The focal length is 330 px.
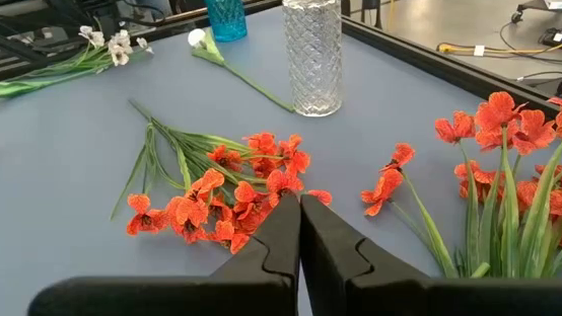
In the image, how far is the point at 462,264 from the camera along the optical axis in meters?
0.200

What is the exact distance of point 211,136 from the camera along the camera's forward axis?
0.326 m

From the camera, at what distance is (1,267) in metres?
0.231

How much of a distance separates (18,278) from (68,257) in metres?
0.034

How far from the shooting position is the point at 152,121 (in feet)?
1.188

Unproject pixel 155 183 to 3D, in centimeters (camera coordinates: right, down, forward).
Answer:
(-11.1, 2.3, 28.5)

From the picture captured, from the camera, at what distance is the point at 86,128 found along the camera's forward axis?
1.222ft

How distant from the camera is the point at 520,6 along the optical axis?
9.033 feet

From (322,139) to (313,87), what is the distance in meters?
0.066

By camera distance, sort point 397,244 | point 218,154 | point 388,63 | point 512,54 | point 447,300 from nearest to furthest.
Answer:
1. point 447,300
2. point 397,244
3. point 218,154
4. point 388,63
5. point 512,54

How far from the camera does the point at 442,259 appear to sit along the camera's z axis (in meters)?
0.203

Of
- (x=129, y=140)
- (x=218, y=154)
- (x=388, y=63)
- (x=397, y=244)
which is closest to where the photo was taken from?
(x=397, y=244)

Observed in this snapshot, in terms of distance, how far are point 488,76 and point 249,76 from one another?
0.913 ft

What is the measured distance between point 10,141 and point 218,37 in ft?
1.146

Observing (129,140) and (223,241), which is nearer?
(223,241)

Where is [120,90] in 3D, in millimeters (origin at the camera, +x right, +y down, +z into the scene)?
(-222, -93, 439)

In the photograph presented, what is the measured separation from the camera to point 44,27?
1.905ft

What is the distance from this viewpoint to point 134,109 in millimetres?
394

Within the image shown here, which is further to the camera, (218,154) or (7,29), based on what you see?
(7,29)

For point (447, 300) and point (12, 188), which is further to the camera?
point (12, 188)

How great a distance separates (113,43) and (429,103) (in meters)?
0.483

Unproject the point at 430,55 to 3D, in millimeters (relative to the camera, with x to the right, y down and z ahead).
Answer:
(182, -125, 401)

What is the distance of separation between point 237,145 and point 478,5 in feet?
11.292
